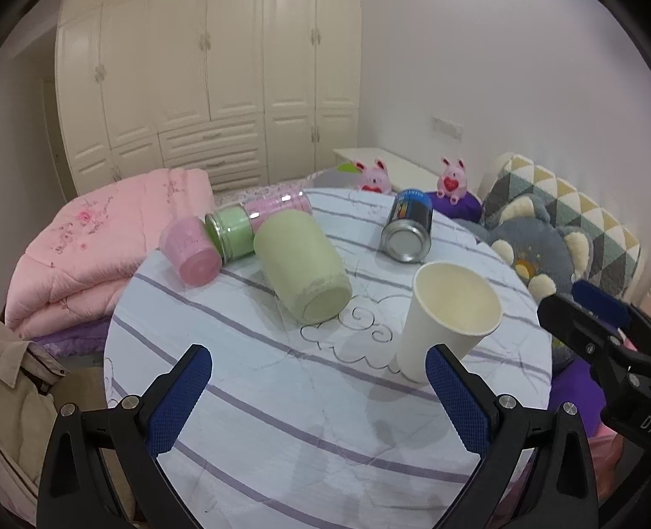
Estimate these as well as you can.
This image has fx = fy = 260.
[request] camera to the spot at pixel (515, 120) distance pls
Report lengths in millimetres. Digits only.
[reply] 785
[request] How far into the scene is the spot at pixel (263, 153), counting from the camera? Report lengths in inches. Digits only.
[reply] 71.0
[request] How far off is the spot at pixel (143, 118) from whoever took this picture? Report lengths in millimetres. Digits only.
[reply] 1244
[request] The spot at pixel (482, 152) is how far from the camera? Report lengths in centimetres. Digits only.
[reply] 102.7
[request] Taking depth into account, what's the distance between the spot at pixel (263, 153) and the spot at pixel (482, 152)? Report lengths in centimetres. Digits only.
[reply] 148.8
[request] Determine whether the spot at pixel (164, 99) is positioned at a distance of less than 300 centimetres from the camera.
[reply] Yes.
